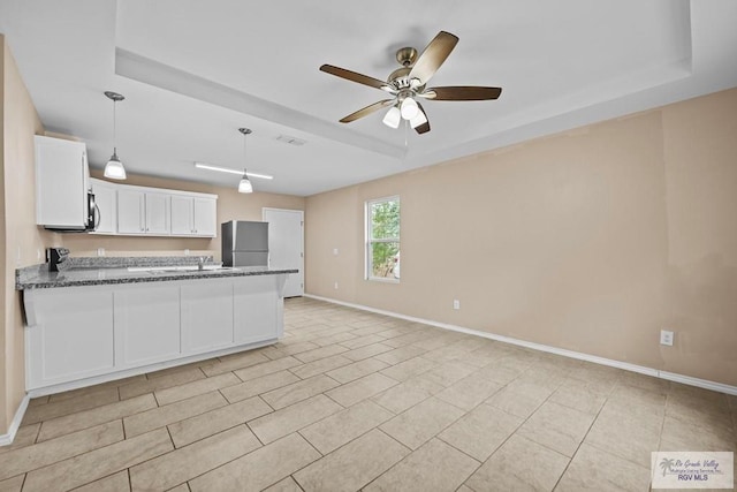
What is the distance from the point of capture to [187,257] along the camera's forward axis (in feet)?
18.7

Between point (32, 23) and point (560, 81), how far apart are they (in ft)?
11.7

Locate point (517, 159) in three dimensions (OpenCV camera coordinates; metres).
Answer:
(1.79, -1.04, 3.75)

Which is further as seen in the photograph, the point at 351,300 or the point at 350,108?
the point at 351,300

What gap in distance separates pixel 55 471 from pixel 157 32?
2.58 meters

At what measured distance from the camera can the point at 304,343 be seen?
12.3 feet

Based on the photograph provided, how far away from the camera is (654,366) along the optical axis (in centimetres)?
282

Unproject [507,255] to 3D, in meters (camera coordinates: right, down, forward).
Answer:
(1.70, 0.11, 3.85)

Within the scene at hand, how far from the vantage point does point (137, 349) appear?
277cm

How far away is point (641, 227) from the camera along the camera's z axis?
9.46 feet

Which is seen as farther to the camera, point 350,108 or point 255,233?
point 255,233

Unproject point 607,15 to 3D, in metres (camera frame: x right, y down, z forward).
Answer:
(1.44, -1.39, 1.89)

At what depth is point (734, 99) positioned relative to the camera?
2.48 metres

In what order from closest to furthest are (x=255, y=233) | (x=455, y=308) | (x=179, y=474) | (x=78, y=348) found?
(x=179, y=474) → (x=78, y=348) → (x=455, y=308) → (x=255, y=233)

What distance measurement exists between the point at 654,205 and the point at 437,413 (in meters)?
2.67

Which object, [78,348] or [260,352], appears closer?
[78,348]

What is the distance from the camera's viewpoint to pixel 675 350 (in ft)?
8.93

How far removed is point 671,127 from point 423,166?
9.01ft

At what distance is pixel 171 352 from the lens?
2.95 m

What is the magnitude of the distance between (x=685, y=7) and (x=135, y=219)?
6436mm

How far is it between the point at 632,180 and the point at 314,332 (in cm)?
389

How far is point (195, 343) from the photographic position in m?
3.10

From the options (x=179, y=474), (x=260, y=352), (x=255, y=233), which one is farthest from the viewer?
(x=255, y=233)
